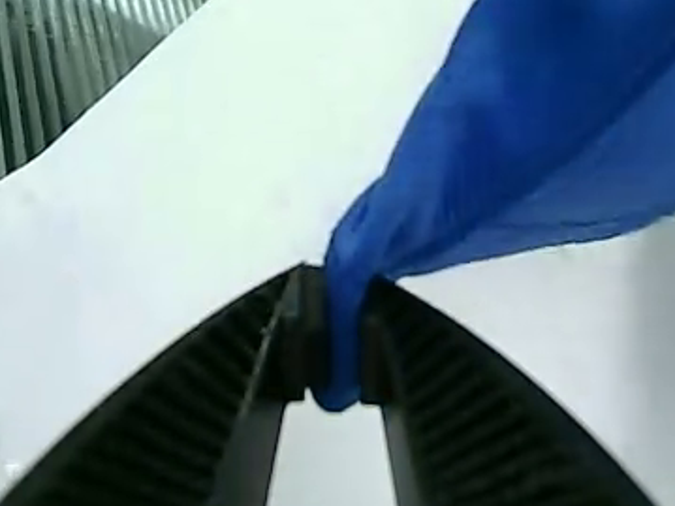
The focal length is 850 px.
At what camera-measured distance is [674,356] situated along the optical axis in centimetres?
34.6

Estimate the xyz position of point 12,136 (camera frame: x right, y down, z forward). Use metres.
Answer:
(-0.368, -0.133, 0.977)

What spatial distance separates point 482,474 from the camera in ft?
0.302

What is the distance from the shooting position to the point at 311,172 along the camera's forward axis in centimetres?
48.8

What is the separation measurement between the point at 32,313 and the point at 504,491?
59.1 cm

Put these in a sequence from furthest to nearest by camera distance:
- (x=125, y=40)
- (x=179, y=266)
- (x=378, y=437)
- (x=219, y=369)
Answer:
(x=125, y=40) > (x=179, y=266) > (x=378, y=437) > (x=219, y=369)

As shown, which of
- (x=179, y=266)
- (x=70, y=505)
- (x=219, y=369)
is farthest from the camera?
(x=179, y=266)

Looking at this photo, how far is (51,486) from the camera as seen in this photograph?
0.091 m

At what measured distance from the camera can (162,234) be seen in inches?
21.98

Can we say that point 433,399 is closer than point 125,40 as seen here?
Yes

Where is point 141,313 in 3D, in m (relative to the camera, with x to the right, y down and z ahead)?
(-0.124, 0.038, 0.554)

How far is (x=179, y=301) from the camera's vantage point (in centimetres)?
53.4

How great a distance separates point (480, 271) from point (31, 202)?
0.400m

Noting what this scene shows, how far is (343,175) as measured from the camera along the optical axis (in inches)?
18.60

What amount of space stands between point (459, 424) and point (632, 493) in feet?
0.068

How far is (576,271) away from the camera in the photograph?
0.378 metres

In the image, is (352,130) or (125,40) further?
(125,40)

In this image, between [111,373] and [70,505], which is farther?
[111,373]

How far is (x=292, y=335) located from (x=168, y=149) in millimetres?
469

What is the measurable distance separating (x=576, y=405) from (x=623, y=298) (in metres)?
0.050

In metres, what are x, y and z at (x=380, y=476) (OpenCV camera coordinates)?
(0.021, 0.107, 0.421)

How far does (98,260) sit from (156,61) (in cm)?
14.5

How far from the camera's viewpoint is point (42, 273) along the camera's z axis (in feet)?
2.078
